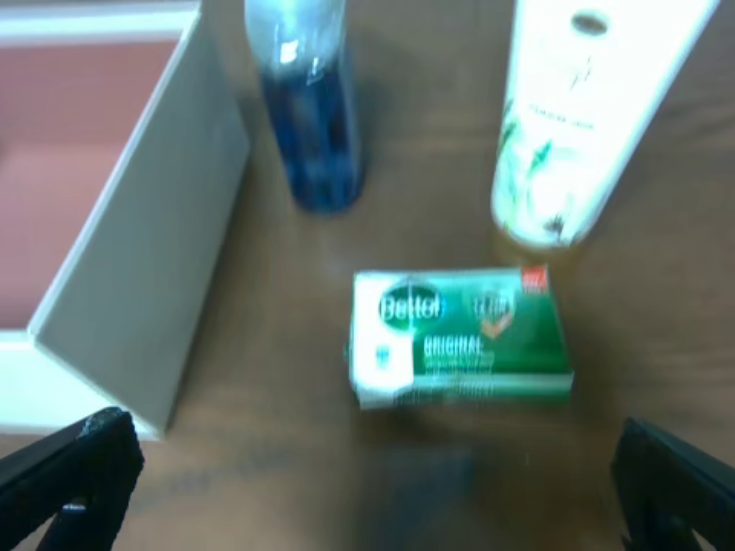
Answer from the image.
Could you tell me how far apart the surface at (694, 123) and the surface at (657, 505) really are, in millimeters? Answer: Roughly 299 mm.
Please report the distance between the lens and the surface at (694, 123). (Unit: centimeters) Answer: Roughly 30.1 cm.
